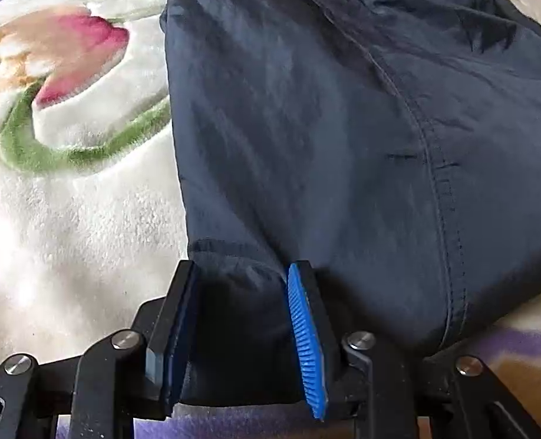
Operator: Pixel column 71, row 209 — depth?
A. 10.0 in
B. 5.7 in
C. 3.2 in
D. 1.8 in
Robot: B. 5.7 in
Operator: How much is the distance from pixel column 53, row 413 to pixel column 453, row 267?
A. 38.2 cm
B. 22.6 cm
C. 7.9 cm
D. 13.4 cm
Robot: D. 13.4 cm
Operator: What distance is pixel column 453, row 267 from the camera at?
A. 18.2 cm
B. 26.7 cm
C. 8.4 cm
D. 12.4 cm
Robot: D. 12.4 cm
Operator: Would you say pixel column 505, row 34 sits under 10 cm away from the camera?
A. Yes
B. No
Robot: B. No
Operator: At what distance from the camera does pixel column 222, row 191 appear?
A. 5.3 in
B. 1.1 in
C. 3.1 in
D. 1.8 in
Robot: A. 5.3 in
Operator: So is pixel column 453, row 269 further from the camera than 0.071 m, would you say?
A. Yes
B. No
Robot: A. Yes
